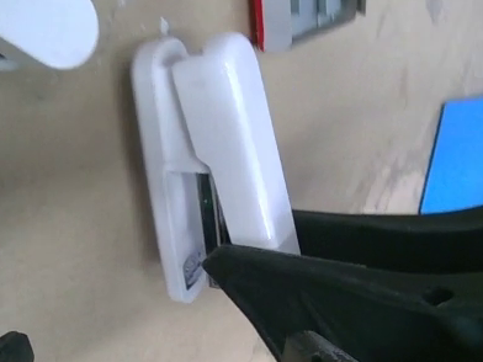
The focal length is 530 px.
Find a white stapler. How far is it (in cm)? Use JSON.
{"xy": [203, 112], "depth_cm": 17.6}
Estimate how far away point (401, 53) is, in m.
0.363
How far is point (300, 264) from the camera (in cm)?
18.1
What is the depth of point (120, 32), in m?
0.190
